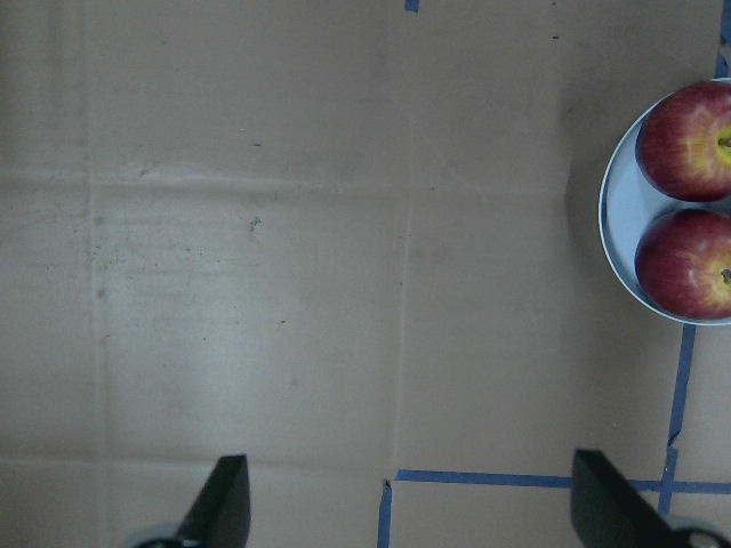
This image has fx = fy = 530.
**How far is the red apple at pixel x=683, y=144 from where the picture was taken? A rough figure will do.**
0.34 m

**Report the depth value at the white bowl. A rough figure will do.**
0.40 m

